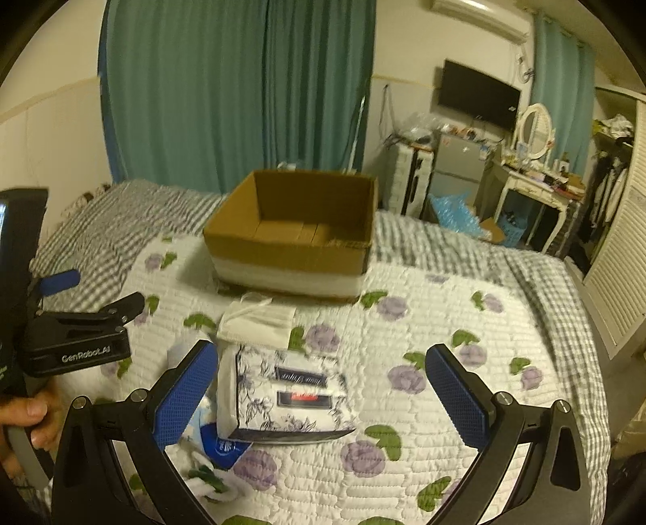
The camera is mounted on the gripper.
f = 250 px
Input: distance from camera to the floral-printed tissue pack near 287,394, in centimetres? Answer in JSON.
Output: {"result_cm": 18.3}
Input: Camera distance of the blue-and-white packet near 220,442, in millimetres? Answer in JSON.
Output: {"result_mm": 172}
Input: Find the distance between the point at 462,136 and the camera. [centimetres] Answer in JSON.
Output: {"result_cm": 138.5}
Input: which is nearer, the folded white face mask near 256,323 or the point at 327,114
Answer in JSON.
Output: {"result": "folded white face mask near 256,323"}
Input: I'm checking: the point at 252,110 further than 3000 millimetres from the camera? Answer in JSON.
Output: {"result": false}
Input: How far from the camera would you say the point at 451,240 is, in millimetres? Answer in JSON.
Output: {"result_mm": 505}
